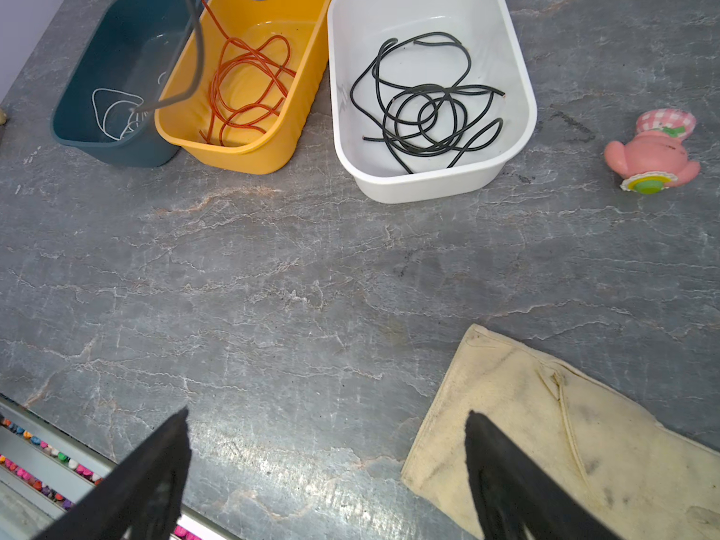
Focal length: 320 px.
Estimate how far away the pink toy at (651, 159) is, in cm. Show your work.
Real size ≈ 6.5 cm
Edges: (647, 111), (655, 193)
Size in pixels = sqrt((655 - 647)^2 + (193 - 111)^2) = 82 px
Distance from the camera = focal length * real size / size in pixels = 320 * 6.5 / 82 = 25.4 cm
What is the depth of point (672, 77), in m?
0.295
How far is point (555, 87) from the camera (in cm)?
32.0
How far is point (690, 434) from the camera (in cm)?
22.0
